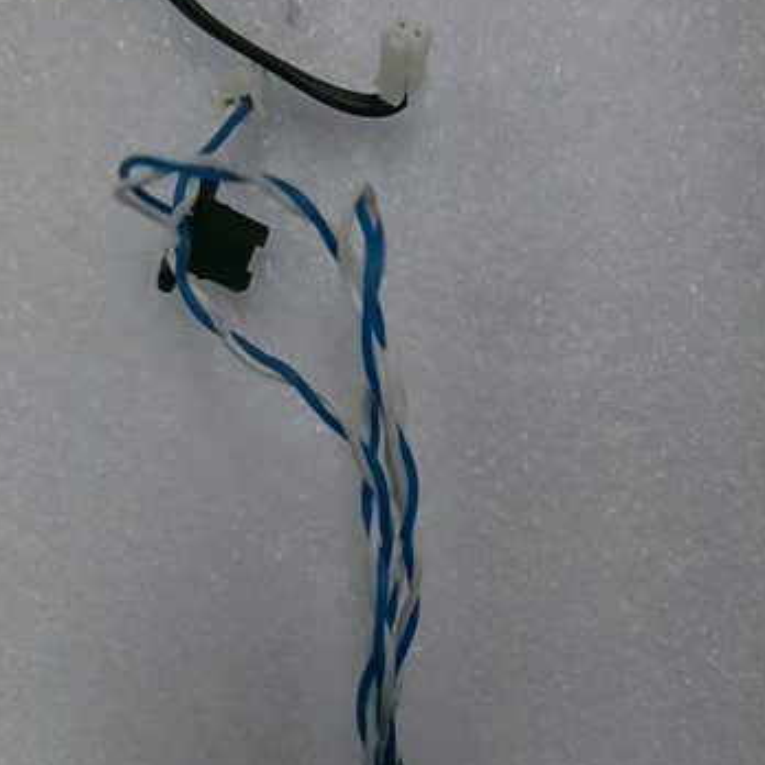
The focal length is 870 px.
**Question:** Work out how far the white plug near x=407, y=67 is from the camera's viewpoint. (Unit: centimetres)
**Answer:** 10.7 cm.

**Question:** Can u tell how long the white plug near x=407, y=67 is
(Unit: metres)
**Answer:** 0.010 m.

